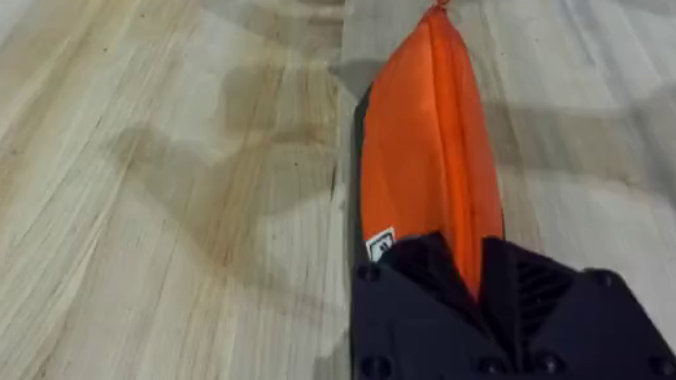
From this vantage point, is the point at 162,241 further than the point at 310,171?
No

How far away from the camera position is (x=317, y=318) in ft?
0.852

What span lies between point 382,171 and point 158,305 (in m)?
0.143

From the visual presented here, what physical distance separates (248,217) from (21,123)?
18.2 centimetres

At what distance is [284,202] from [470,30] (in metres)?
0.262

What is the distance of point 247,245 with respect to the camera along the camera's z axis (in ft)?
0.938

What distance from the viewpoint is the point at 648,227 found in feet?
1.031

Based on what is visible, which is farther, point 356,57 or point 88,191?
point 356,57

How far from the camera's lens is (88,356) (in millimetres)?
240

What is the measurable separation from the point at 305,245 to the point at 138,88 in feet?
0.625

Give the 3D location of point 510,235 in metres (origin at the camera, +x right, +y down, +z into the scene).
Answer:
(0.111, 0.029, 0.302)

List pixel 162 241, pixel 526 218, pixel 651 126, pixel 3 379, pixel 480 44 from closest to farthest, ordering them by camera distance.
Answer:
pixel 3 379
pixel 162 241
pixel 526 218
pixel 651 126
pixel 480 44

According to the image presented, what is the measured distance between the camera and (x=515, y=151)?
0.351m

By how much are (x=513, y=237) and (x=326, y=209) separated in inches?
4.78

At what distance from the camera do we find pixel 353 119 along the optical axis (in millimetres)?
360

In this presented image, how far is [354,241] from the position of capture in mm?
292

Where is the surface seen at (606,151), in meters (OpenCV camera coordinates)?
(0.203, -0.029, 0.357)

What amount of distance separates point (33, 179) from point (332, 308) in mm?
212

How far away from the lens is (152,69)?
0.382 metres

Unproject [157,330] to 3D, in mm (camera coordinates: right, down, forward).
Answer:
(-96, 75, 250)

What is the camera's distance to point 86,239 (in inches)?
11.10

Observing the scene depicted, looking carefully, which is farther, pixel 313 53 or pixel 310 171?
pixel 313 53

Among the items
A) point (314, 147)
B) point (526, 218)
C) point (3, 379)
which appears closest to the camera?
point (3, 379)
